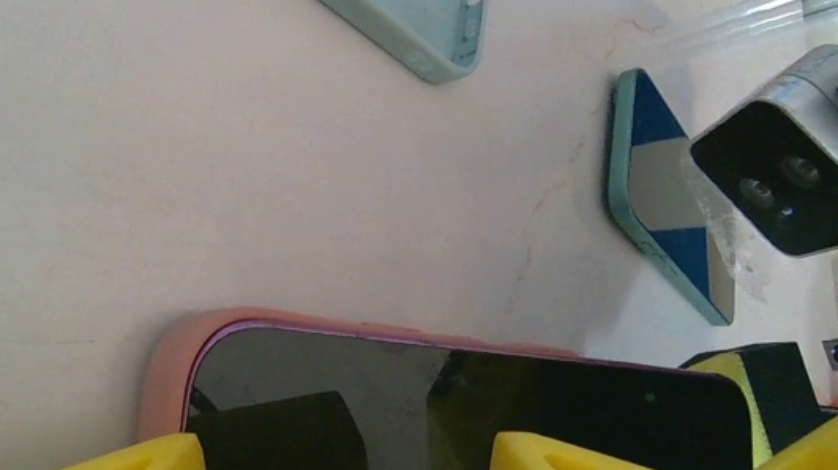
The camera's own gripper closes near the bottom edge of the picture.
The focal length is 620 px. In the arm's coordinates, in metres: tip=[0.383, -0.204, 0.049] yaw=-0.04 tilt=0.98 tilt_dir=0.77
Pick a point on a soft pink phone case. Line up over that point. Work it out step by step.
Soft pink phone case: at (183, 346)
Going straight down, the gripper lands at: (280, 454)
Offset right in the image ≈ -0.015 m
Offset up in the image ≈ 0.018 m
Image right, in the arm's axes = (cos(yaw), sin(yaw)) = (cos(-0.04), sin(-0.04)) = (0.999, -0.040)
Image up, in the arm's axes = (-sin(yaw), cos(yaw)) = (0.040, 0.999)
Move = offset right × image right + offset up × image up = -0.015 × (0.999, -0.040) + 0.018 × (0.040, 0.999) = (-0.014, 0.019) m
Target = tip + move = (0.383, -0.204) + (-0.014, 0.019) = (0.369, -0.185) m
Length of the move = √((-0.014)² + 0.019²) = 0.024 m
Already lined up (within 0.02 m)? 0.024 ≥ 0.02, so no
